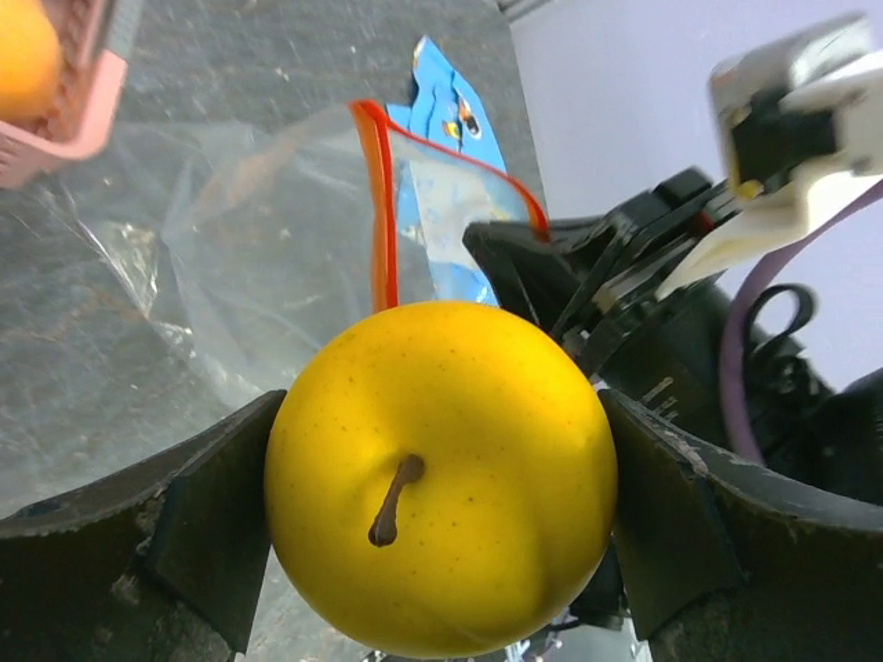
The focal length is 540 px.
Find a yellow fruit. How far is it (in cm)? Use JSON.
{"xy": [501, 510], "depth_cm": 9.7}
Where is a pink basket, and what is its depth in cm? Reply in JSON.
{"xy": [97, 28], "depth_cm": 27.7}
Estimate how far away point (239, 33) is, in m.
0.43
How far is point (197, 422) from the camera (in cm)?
35.6
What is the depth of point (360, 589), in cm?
9.6
